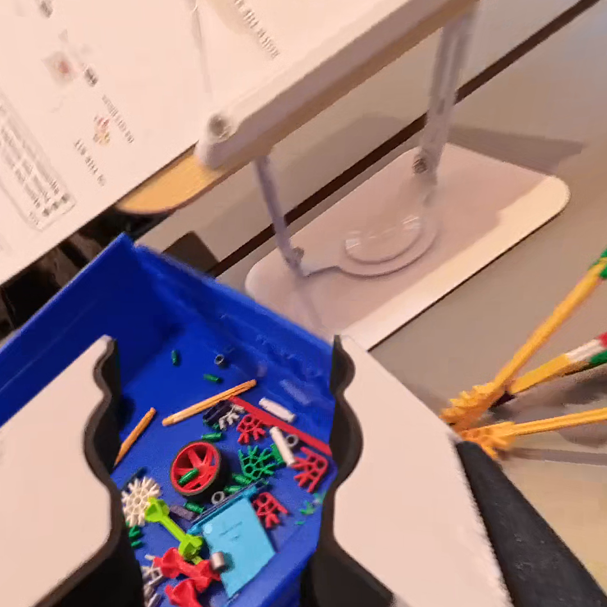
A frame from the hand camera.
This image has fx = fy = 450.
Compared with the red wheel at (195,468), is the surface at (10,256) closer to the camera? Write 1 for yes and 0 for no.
1

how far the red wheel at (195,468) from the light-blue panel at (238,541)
6.3 centimeters

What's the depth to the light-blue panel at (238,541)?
25.9 centimeters

